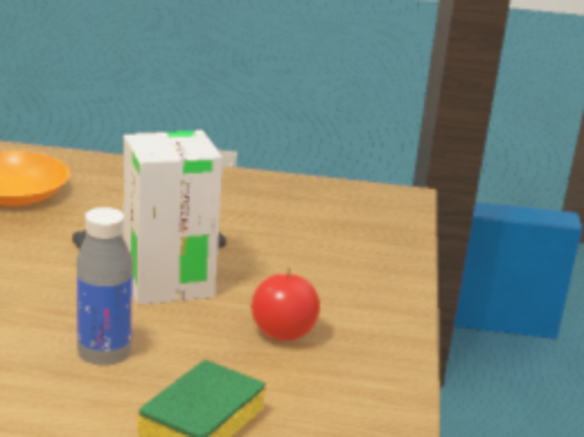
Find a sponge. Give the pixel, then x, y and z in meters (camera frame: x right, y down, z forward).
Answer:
(201, 408), at (-0.070, 0.147, 0.900)

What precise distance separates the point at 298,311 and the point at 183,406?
165mm

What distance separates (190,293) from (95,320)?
0.487 ft

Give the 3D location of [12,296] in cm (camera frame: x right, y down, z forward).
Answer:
(-26.1, 7.2, 108.6)

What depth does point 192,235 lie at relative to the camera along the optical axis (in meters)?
1.078

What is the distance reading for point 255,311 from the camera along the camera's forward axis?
1035 millimetres

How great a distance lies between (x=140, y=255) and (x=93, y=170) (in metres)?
0.324

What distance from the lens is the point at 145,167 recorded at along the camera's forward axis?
1.033m

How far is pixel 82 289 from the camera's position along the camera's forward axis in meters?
0.967

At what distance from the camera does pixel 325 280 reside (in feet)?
3.823

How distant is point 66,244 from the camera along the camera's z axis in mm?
1191

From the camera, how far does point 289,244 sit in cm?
123.2

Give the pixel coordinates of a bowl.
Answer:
(12,176)

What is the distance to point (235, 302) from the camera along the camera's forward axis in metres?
1.109

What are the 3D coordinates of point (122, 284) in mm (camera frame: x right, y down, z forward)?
(-140, 55, 967)
